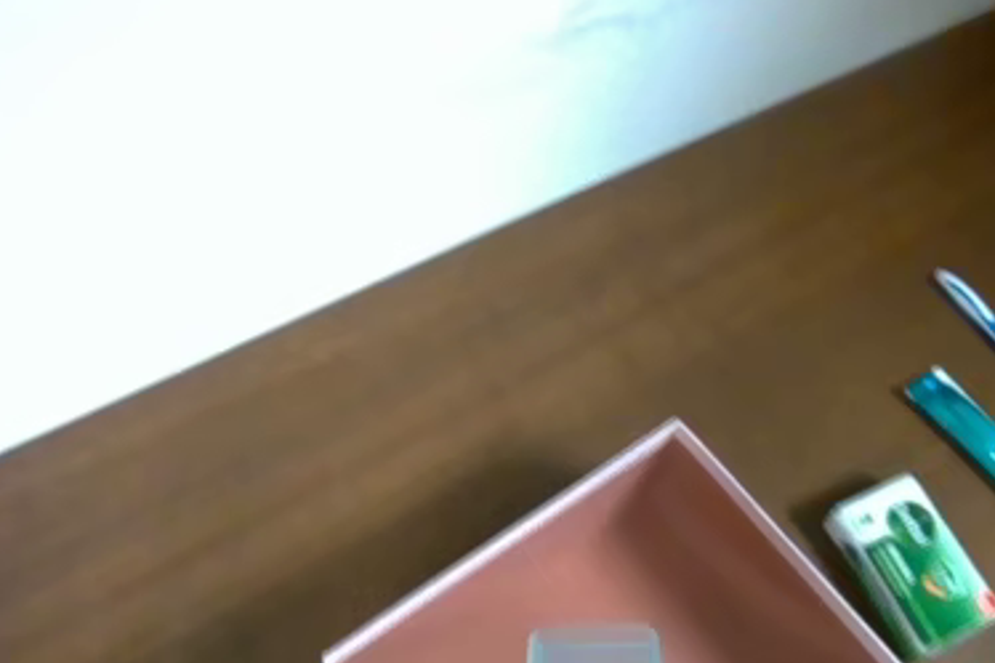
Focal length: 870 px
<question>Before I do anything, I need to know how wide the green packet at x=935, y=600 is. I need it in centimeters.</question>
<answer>Around 5.7 cm.</answer>
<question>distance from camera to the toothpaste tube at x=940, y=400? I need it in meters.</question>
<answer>Around 0.530 m.</answer>
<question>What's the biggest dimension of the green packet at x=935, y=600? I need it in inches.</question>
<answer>Around 3.5 in.</answer>
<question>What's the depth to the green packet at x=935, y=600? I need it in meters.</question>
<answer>Around 0.450 m.</answer>
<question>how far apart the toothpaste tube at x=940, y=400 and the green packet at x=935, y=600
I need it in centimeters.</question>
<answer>Around 13.7 cm.</answer>
